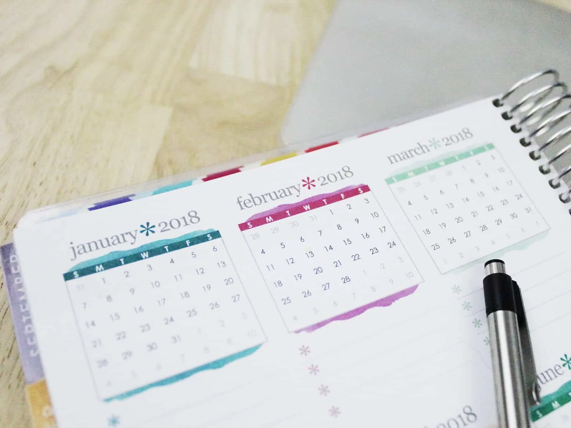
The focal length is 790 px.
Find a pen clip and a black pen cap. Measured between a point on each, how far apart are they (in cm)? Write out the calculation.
Pen clip: pixel (526, 350), depth ≈ 23.9 cm
Black pen cap: pixel (498, 288), depth ≈ 23.8 cm
Offset in the image plane ≈ 2.1 cm
Depth offset = 23.9 - 23.8 = 0.1 cm
Distance = sqrt(offset in the image plane^2 + depth offset^2) = sqrt(2.1^2 + 0.1^2) = 2.1 cm
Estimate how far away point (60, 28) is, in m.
0.295
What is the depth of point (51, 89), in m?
0.283
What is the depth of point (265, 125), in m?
0.289
